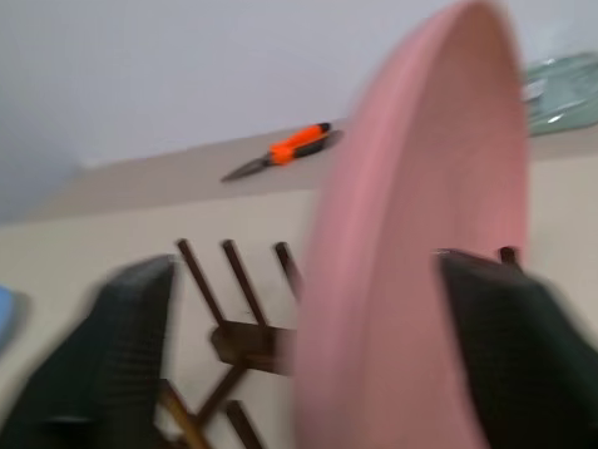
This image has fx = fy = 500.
**Question:** whats closer to the camera the surface at [29, 168] or the surface at [33, 319]
**Answer:** The surface at [33, 319], I think.

**Question:** whats closer to the camera the surface at [572, 138] or the surface at [151, 442]
**Answer:** The surface at [151, 442], I think.

**Question:** whats closer to the camera the surface at [198, 373] or the surface at [357, 343]
**Answer:** The surface at [357, 343], I think.

